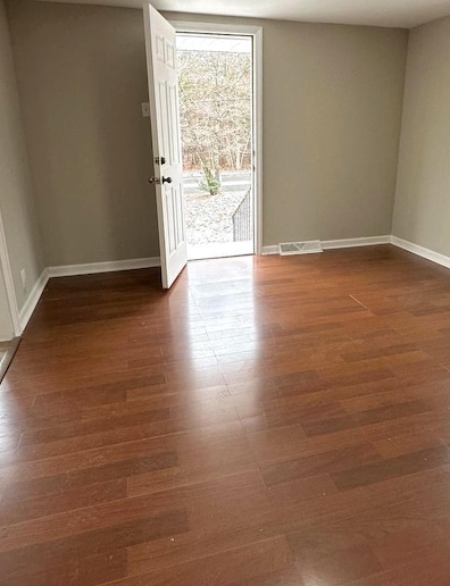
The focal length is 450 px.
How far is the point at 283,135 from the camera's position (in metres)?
4.59

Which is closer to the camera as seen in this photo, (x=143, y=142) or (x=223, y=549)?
(x=223, y=549)

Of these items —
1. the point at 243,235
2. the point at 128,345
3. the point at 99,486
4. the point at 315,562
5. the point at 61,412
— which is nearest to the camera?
the point at 315,562

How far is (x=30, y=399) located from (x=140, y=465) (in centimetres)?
84

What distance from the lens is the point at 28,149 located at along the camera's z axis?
4.01 metres

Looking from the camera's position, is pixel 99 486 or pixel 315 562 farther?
pixel 99 486

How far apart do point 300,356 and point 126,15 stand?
325cm

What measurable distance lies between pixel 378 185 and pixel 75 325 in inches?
142

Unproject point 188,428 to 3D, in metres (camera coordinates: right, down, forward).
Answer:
(-0.17, 0.64, 2.08)

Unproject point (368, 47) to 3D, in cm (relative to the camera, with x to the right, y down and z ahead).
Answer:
(144, -244, 462)

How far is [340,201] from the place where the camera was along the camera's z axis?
499cm

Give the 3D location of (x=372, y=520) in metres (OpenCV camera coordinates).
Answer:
(0.52, 0.81, 1.54)

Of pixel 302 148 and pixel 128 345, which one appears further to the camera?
pixel 302 148

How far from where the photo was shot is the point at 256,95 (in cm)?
438

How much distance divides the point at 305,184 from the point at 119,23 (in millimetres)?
2234

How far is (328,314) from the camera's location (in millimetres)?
3325

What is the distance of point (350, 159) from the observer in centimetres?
489

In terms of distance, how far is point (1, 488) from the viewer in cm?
174

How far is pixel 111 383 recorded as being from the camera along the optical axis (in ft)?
8.10

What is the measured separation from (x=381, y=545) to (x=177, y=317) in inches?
85.4

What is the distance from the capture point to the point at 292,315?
331cm

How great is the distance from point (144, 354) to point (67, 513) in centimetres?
124

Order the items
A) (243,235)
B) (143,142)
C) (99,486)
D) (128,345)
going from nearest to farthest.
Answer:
(99,486) → (128,345) → (143,142) → (243,235)
